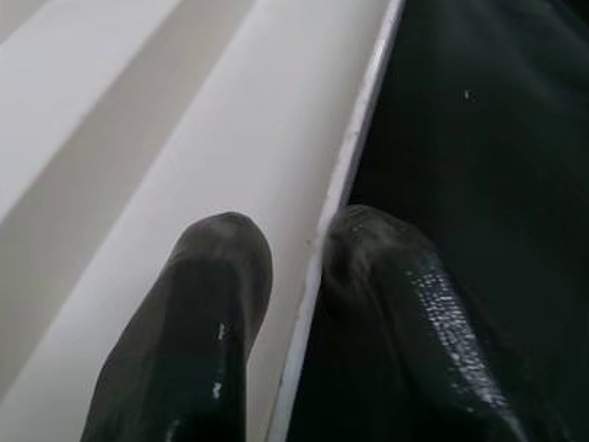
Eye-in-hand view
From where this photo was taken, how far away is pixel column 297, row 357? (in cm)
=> Roughly 8.5 centimeters
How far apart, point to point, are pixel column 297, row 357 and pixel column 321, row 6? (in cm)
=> Roughly 16.7 centimeters
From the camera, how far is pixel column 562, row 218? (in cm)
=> Roughly 15.5 centimeters
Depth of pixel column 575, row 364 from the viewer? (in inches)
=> Roughly 4.9 inches
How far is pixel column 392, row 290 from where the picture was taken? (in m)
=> Roughly 0.072 meters
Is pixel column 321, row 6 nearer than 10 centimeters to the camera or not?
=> Nope
